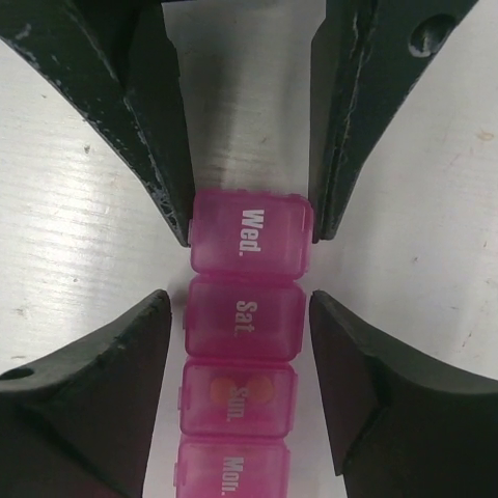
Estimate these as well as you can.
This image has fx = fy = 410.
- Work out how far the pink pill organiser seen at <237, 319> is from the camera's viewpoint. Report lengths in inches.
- 5.3 in.
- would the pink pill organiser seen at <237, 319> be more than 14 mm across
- Yes.
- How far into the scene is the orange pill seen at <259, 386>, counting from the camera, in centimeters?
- 13.6 cm.
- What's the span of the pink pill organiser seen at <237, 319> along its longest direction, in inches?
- 1.6 in.
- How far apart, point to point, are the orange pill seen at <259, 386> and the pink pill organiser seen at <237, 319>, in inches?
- 1.0 in.
